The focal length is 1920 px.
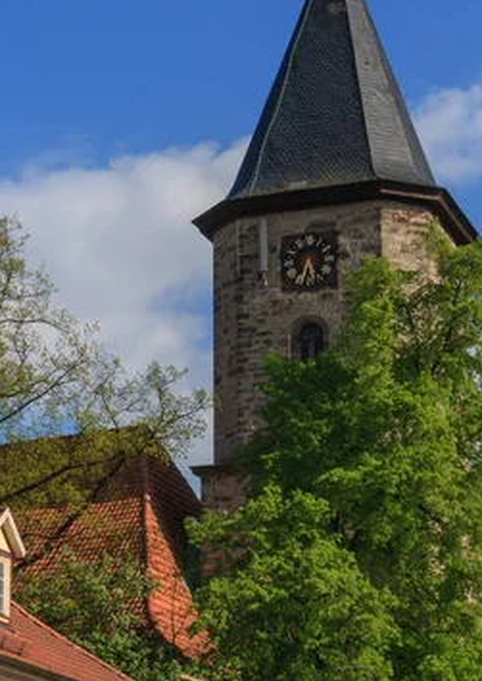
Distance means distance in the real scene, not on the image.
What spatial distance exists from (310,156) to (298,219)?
1.56 m

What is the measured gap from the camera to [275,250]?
123 ft

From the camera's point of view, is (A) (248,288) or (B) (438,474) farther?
(A) (248,288)

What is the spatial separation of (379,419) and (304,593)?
3394mm

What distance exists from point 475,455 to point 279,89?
430 inches

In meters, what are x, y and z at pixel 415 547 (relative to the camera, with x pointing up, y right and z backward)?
(-3.34, 2.82, -31.09)

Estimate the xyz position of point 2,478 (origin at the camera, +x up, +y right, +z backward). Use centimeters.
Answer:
(-231, -398, -3216)

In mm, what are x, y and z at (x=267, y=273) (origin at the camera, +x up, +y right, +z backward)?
(1310, 524, -37387)

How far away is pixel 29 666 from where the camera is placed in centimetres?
2274

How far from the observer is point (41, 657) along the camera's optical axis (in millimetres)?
24069

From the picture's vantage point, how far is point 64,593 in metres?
31.9

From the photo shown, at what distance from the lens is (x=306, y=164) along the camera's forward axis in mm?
38179

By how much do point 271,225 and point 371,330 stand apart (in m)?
5.91

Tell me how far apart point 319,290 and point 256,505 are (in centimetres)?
690

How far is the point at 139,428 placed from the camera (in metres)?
33.1

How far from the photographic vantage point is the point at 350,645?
29.9 m

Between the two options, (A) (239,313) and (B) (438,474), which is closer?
(B) (438,474)

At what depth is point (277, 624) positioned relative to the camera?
30.5 meters

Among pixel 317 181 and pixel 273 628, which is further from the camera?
pixel 317 181

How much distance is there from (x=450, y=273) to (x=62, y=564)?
26.9 feet

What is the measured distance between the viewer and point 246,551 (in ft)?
105
